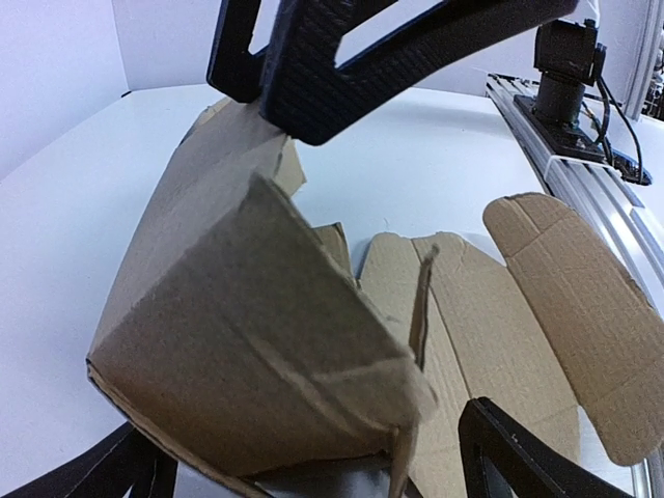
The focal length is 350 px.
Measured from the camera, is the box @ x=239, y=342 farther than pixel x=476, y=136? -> no
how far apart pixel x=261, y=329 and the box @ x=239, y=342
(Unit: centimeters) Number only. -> 0.5
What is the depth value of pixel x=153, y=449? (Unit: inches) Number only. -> 3.1
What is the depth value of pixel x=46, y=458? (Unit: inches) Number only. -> 4.7
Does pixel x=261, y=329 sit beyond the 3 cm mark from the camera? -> yes
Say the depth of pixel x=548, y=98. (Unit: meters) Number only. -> 0.360
